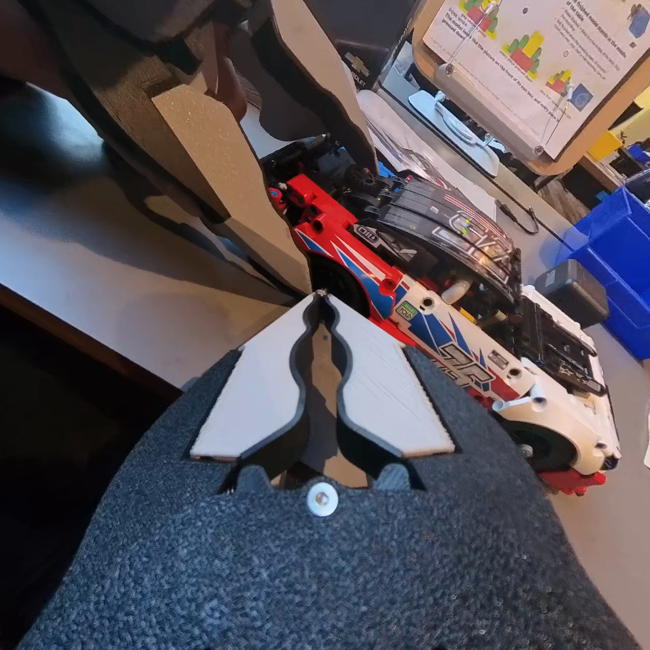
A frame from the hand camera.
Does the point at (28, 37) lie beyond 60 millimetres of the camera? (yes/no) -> Yes
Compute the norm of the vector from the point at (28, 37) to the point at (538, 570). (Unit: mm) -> 193
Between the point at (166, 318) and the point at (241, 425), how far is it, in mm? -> 88
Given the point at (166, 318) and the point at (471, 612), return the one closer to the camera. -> point at (471, 612)
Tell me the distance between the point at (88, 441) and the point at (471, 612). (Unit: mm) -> 240
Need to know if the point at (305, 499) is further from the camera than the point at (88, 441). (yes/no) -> No
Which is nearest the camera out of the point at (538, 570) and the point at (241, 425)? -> point at (538, 570)
